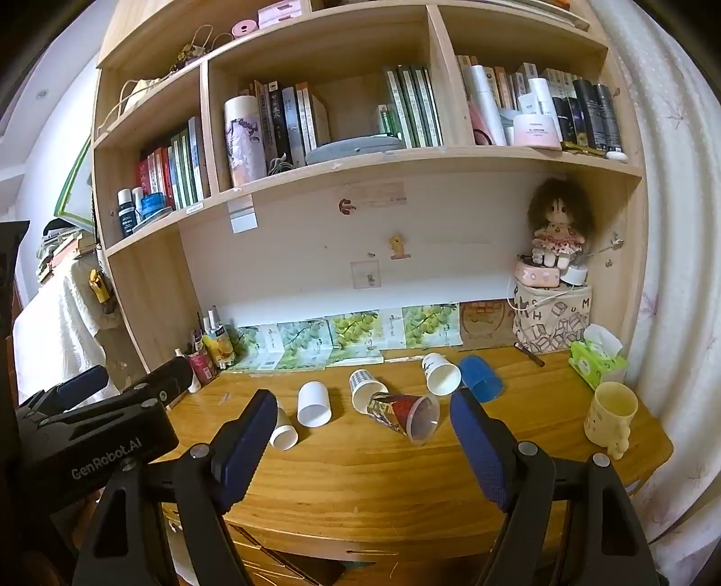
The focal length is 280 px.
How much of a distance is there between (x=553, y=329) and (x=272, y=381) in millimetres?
725

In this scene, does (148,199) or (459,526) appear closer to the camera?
(459,526)

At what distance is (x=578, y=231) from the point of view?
492 millimetres

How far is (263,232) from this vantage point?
68.8 centimetres

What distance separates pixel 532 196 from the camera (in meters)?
0.576

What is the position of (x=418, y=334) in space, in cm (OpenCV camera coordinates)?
(15.0, 4.4, 76.5)

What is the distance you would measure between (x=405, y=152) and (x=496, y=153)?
130mm

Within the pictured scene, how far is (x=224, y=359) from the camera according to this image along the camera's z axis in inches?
30.17

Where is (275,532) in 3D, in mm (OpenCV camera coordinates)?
(-133, 319, 309)

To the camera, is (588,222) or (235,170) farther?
(588,222)

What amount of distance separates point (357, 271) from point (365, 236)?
9.3 centimetres

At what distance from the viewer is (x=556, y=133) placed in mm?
270

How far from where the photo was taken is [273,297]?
0.763m

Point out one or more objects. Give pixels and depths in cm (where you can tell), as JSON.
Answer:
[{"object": "checked cup", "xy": [366, 389], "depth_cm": 51.9}, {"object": "yellow mug", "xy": [610, 412]}, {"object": "shiny picture cup", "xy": [403, 416], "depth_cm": 42.6}, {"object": "wooden desk", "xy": [383, 486], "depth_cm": 37.2}]

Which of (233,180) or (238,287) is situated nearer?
(233,180)

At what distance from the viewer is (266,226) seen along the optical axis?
2.234ft

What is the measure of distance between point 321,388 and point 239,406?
0.765 feet

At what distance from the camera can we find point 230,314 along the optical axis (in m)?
0.801
